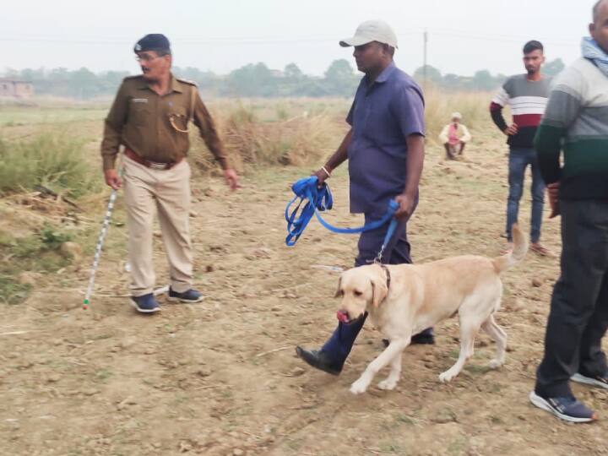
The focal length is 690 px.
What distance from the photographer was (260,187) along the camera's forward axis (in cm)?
1067

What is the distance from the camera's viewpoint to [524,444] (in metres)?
3.47

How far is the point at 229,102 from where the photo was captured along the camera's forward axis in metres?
12.5

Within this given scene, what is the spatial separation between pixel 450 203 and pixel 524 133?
9.70ft

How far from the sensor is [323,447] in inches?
140

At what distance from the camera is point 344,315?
147 inches

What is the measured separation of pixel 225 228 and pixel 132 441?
4.64 metres

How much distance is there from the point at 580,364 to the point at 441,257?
2.97m

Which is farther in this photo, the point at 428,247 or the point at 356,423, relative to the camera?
the point at 428,247

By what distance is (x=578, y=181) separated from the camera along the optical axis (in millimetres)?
3426

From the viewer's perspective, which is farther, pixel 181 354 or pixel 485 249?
pixel 485 249

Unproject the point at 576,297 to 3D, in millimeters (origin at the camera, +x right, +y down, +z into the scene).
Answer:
(1399, 358, 3543)

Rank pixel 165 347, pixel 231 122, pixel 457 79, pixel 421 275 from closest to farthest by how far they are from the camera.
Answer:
pixel 421 275
pixel 165 347
pixel 231 122
pixel 457 79

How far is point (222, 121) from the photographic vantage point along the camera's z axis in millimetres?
12148

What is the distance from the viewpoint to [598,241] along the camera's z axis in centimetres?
343

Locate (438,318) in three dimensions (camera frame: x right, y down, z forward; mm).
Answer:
(816, 550, 4176)

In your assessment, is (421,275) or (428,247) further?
(428,247)

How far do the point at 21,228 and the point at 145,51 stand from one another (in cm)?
288

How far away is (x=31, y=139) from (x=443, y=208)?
5.45 meters

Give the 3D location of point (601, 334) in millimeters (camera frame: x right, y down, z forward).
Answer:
(1732, 621, 4012)

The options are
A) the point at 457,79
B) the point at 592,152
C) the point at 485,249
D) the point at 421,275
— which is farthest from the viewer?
the point at 457,79

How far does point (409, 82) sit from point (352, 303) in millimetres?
1336

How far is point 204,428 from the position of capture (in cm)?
380
